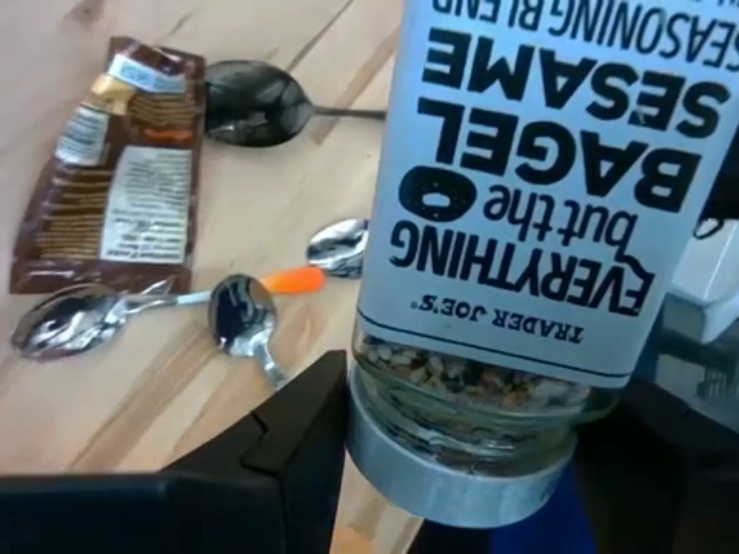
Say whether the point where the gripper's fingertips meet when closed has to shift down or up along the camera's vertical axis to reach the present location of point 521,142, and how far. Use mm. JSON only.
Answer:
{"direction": "up", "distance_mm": 36}

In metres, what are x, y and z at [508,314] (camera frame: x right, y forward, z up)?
(0.019, 0.066, -0.005)

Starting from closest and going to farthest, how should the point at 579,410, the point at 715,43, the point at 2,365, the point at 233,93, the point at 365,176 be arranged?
the point at 715,43, the point at 579,410, the point at 2,365, the point at 233,93, the point at 365,176

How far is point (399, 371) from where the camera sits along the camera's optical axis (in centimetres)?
7.4

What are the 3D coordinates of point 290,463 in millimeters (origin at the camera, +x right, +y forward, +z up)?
(-10, 65, -24)

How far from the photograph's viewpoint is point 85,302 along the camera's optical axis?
236mm

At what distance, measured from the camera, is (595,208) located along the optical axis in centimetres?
5.9

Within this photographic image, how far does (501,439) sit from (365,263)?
0.112 ft

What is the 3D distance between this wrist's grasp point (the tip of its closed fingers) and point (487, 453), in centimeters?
3.3

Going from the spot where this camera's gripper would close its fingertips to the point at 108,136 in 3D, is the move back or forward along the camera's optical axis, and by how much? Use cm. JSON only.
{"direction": "forward", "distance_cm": 11.4}

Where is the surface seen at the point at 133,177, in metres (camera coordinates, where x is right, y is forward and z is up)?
(-0.111, 0.244, 0.047)

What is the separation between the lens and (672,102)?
5.3 cm

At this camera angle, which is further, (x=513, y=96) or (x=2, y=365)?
(x=2, y=365)

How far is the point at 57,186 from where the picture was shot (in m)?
0.223

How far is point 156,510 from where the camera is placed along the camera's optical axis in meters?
0.038

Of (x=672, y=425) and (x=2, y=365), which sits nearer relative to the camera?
(x=672, y=425)

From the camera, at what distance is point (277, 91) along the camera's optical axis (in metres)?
0.277

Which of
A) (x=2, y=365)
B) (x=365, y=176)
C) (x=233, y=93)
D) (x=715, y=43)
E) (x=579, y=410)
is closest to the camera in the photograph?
(x=715, y=43)

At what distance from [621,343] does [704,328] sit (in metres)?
1.487

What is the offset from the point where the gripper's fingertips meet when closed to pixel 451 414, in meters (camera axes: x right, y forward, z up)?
(-0.006, -0.034, -0.001)

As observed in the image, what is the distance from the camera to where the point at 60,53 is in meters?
0.228

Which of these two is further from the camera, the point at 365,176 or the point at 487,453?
the point at 365,176

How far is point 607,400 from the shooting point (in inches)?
2.86

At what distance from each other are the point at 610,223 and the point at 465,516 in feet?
0.169

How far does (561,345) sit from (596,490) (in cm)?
3.2

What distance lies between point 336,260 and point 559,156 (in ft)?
0.939
